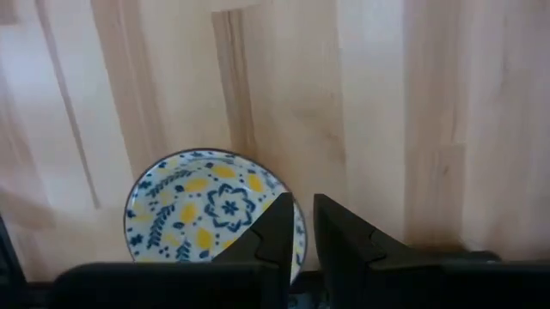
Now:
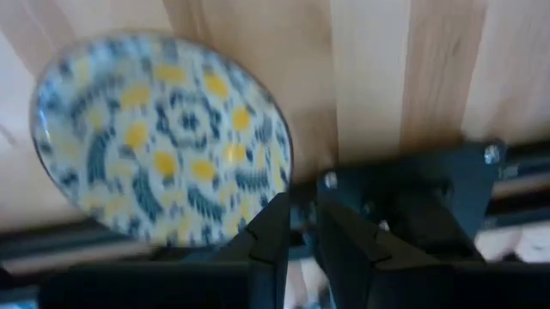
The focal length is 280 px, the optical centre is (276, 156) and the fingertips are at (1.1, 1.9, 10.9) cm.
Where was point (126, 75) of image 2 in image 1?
[193, 171]
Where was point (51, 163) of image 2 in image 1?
[129, 227]
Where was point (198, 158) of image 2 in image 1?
[231, 237]
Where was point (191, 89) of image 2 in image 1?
[236, 185]
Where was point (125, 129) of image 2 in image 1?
[182, 208]
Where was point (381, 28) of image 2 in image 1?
[383, 153]
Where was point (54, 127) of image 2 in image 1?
[140, 201]
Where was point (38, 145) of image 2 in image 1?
[126, 213]
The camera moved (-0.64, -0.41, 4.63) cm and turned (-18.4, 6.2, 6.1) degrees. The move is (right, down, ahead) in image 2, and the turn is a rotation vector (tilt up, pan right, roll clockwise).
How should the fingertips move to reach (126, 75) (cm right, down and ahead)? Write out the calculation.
Match in image 1: (193, 171)
Lens distortion: small
Corrected for the turn = (193, 171) rotated by (18.4, -6.2, -6.1) degrees = (153, 89)
Parallax in x = 153 - 126 = 27 px
Pixels from centre = 153 - 276 = -123 px
Depth = (focal length * move right - pixels from centre * move ahead) / parallax = (280 * (-0.64) - (-123) * 4.63) / 27 = (-179.2 - (-569.49)) / 27 = 390.29 / 27 = 14.5 cm
Right of the camera ~ -7.9 cm
Down from the camera ~ -4.3 cm
Offset = (right, down, depth) - fingertips = (-7.9, -4.3, 14.5) - (1.1, 1.9, 10.9) = (-9.0, -6.2, 3.6) cm
Would closing now pinch that exact spot? no
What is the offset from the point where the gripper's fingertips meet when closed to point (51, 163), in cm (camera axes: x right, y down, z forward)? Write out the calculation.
Match in image 1: (129, 227)
Lens distortion: small
Corrected for the turn = (129, 227) rotated by (18.4, -6.2, -6.1) degrees = (98, 154)
Parallax in x = 98 - 51 = 47 px
Pixels from centre = 98 - 276 = -178 px
Depth = (focal length * move right - pixels from centre * move ahead) / parallax = (280 * (-0.64) - (-178) * 4.63) / 47 = (-179.2 - (-824.14)) / 47 = 644.94 / 47 = 13.7 cm
Right of the camera = (x - centre x) * depth / focal length = (51 - 276) * 13.7 / 280 = -11.0 cm
Down from the camera = (y - centre y) * depth / focal length = (163 - 156) * 13.7 / 280 = 0.3 cm
Offset = (right, down, depth) - fingertips = (-11.0, 0.3, 13.7) - (1.1, 1.9, 10.9) = (-12.1, -1.6, 2.8) cm
Would closing now pinch that exact spot? no
